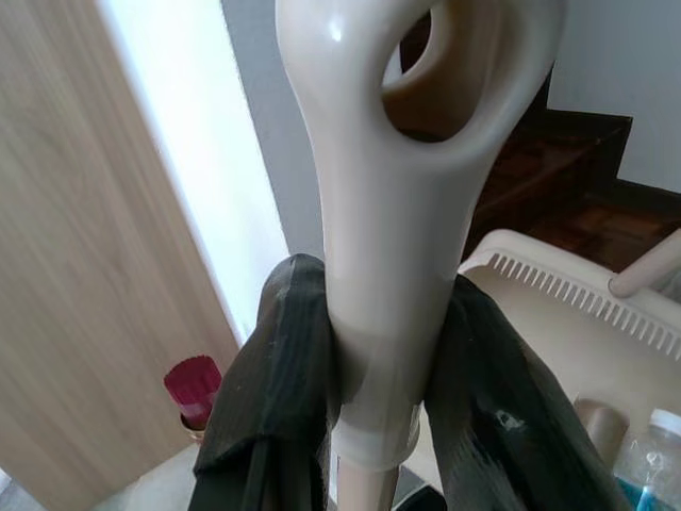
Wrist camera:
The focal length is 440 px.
- Tell me the distance from the camera to pixel 194,262. (Unit: inches)
- Roughly 32.8 in.
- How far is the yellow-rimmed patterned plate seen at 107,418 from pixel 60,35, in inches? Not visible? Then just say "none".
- none
- Which is closer to where the photo was taken from, pixel 85,470 or the beige brush handle seen at 393,213? Not visible? Then just say "none".
- The beige brush handle seen at 393,213.
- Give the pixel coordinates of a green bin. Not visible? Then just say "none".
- none
